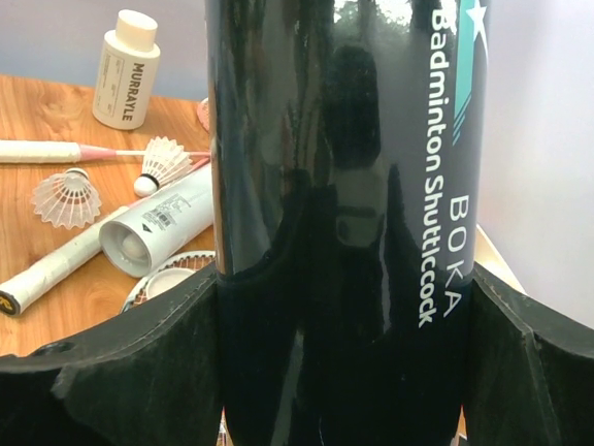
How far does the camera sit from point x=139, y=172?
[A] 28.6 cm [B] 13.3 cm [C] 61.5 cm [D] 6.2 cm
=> [C]
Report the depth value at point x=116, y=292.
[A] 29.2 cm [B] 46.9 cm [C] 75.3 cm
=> [B]
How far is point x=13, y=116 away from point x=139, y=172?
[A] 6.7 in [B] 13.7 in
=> [A]
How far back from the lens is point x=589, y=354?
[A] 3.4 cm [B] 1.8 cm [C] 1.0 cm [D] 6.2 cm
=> [D]
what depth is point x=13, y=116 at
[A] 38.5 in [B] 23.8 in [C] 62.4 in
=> [B]
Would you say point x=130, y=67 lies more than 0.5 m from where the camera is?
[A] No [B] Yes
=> [B]
